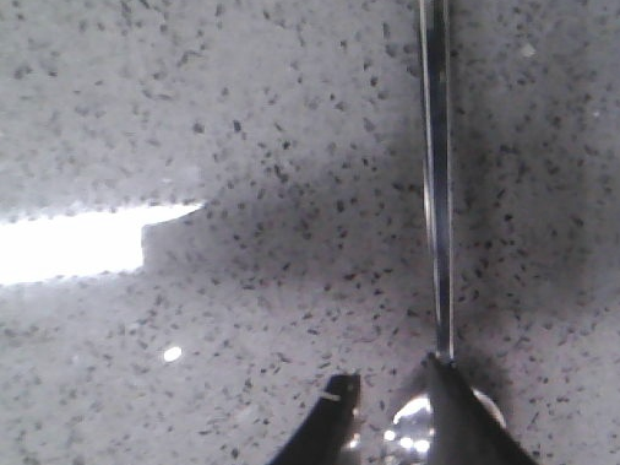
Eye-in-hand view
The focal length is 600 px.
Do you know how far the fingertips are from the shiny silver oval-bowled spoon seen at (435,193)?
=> 6.4 centimetres
